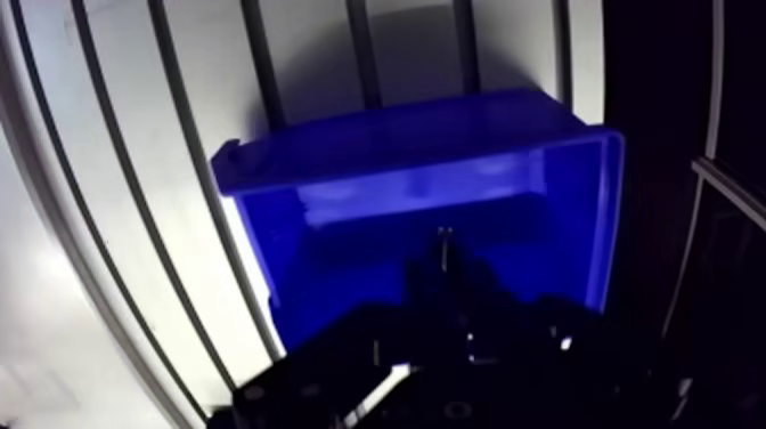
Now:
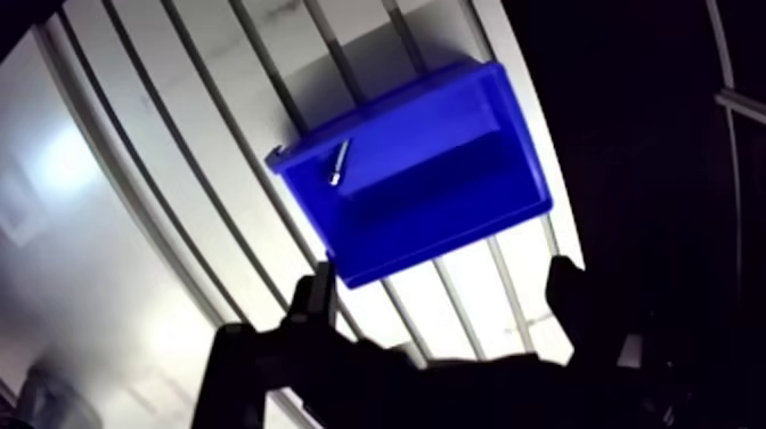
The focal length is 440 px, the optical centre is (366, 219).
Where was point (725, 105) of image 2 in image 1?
[699, 173]
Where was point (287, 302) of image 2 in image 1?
[205, 330]
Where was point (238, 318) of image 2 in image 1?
[141, 330]
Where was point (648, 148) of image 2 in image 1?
hidden
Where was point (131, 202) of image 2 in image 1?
[27, 161]
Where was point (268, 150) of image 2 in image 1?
[220, 142]
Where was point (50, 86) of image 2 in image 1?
out of view
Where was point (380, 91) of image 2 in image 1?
[404, 98]
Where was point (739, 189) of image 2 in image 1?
[687, 257]
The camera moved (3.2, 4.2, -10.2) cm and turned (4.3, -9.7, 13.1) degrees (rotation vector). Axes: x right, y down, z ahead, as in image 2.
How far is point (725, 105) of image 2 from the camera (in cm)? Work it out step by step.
Match in image 1: (699, 173)
Lens distortion: too large to triangulate
Estimated depth ≈ 109.1 cm
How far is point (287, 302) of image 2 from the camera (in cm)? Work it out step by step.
Match in image 1: (205, 330)
Lens distortion: too large to triangulate
Estimated depth ≈ 40.2 cm
